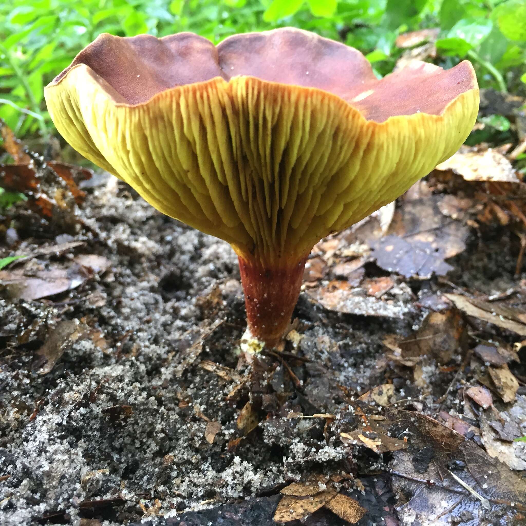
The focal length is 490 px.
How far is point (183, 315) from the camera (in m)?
0.118
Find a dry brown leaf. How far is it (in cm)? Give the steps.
Pixel: (480, 166)
Opposite edges: (440, 163), (515, 171)
Size in the image = sqrt((515 - 440)^2 + (171 - 163)^2) = 75 px
Actual size: about 2.1 cm
Distance from the camera = focal length * actual size / size in the image = 490 * 2.1 / 75 = 13.7 cm
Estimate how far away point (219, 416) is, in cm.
9.3
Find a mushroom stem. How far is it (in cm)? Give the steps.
Pixel: (270, 297)
Opposite edges: (266, 345), (273, 266)
Size in the image = sqrt((273 - 266)^2 + (345 - 266)^2) = 79 px
Actual size: about 1.6 cm
Distance from the camera = focal length * actual size / size in the image = 490 * 1.6 / 79 = 9.9 cm
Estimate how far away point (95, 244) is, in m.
0.129
